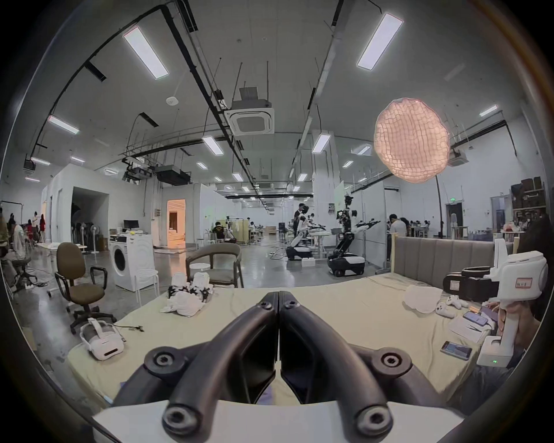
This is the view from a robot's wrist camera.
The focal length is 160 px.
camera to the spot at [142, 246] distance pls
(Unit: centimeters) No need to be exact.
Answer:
Estimated at 197 centimeters.
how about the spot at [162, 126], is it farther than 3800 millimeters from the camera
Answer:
yep
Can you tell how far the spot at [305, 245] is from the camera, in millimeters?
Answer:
Close to 4698 millimeters.
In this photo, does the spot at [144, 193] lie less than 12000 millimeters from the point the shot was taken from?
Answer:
yep
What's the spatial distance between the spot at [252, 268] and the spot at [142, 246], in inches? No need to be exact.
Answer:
~98 inches
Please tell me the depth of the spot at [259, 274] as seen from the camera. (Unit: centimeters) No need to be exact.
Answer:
Close to 334 centimeters.
